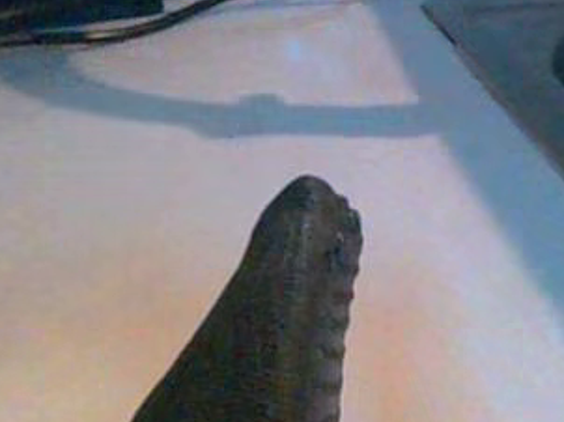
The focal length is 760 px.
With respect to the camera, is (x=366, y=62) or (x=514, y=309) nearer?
(x=514, y=309)

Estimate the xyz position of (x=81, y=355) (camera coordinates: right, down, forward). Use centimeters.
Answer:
(-4.9, 3.6, 20.0)

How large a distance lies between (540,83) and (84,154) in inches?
7.60

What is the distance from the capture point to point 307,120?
12.04 inches

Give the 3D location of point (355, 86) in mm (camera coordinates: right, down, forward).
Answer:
(33, -55, 331)

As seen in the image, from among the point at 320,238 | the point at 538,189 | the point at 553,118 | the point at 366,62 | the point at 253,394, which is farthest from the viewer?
the point at 366,62

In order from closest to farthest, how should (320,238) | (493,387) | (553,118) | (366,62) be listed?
(320,238)
(493,387)
(553,118)
(366,62)

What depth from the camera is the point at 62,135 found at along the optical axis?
31.1 centimetres

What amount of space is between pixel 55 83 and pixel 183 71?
2.21 inches

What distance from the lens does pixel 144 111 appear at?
0.32 m

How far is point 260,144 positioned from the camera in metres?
0.29

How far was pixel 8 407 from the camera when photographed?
188 mm

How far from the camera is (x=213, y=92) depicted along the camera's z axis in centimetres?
33.6

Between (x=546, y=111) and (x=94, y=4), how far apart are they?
0.810 ft

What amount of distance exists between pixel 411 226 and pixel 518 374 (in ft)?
0.23

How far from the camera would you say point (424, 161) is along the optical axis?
0.880 ft

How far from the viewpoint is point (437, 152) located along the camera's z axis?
27.5 centimetres

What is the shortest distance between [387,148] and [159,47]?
0.16 meters

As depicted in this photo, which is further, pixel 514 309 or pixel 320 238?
pixel 514 309

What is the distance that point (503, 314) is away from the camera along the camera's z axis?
7.61 inches

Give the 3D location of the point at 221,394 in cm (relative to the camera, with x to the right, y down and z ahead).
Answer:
(-0.5, 1.6, 6.8)

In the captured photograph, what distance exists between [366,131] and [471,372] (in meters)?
0.14

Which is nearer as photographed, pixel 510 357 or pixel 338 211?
pixel 338 211
